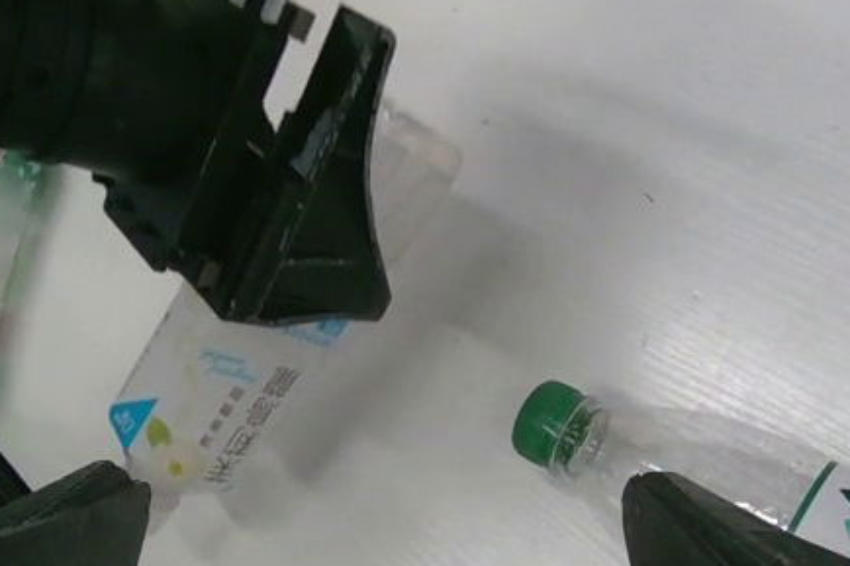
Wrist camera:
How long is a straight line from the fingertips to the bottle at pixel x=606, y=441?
around 209 millimeters

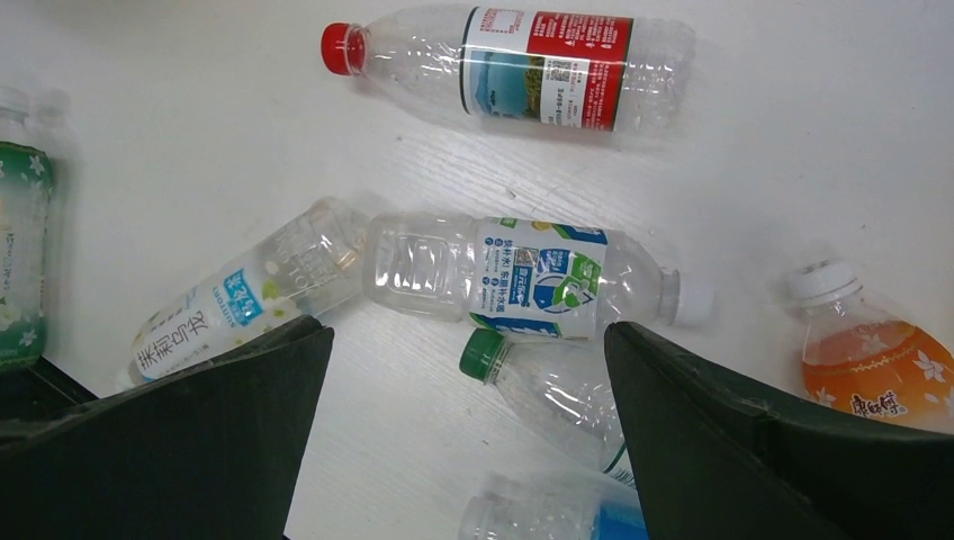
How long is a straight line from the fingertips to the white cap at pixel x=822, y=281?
around 211 millimeters

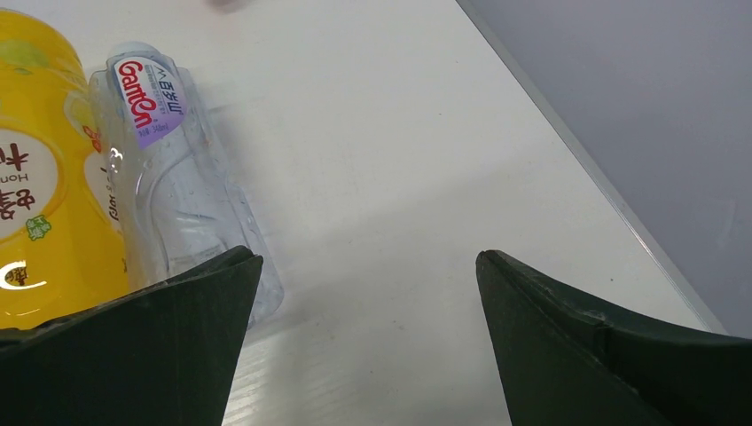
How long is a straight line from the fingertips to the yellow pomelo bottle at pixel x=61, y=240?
around 125 millimeters

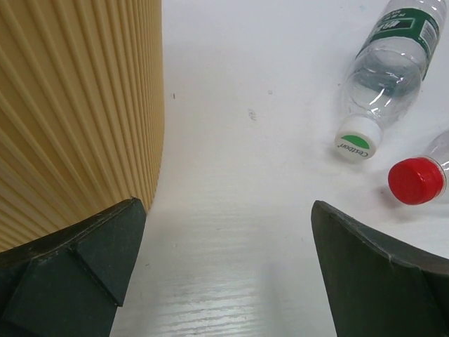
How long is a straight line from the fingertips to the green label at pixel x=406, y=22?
around 254 millimeters

